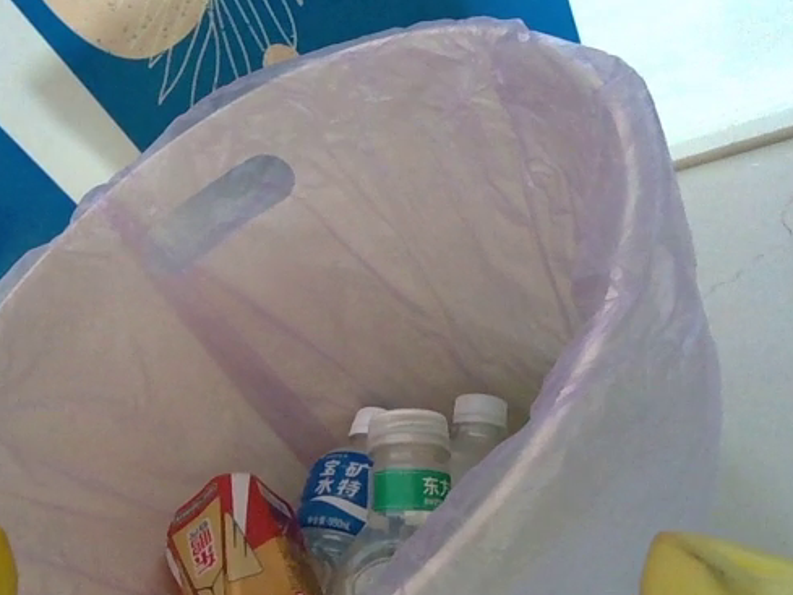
Is the gap between the fingertips and the orange carton at (x=234, y=579) smaller than 10 centimeters? -> no
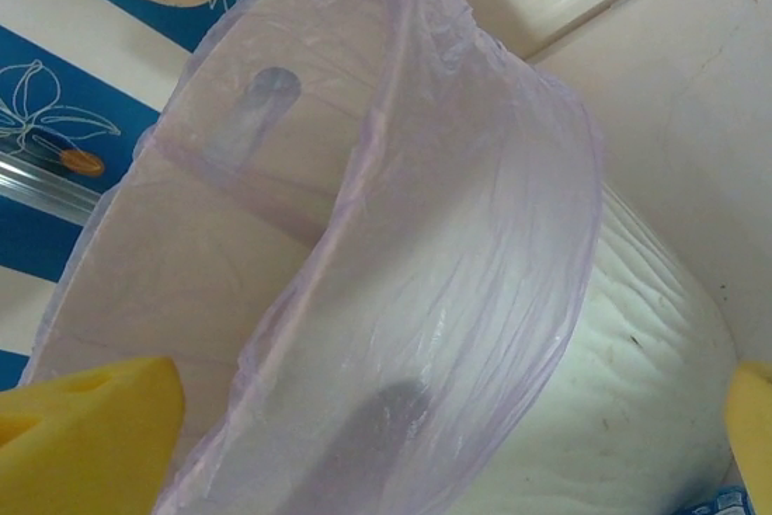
Is the gap between the fingertips and the bin at (x=632, y=358) smaller than 8 centimeters? -> no
